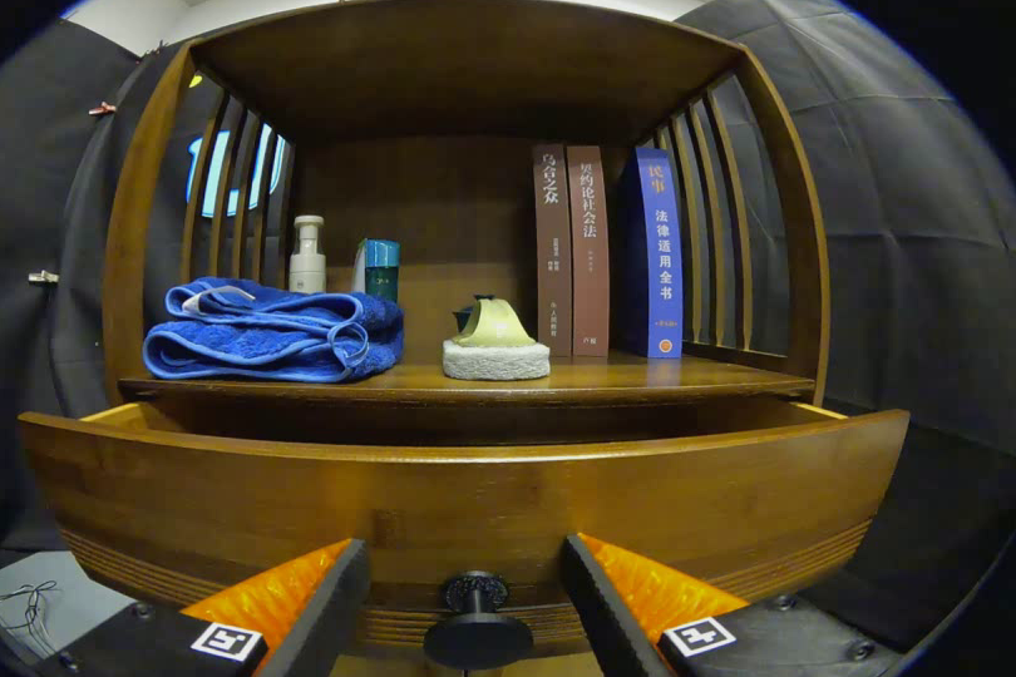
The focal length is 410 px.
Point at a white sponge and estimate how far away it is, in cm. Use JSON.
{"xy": [496, 345], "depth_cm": 27.8}
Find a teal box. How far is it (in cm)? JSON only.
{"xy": [378, 268], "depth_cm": 44.9}
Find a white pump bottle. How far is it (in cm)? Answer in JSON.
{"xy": [306, 257], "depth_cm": 44.8}
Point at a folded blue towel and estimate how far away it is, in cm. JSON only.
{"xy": [275, 332], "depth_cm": 25.7}
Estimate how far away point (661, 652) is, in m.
0.063
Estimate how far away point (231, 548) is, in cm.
14.0
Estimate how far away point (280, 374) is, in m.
0.251
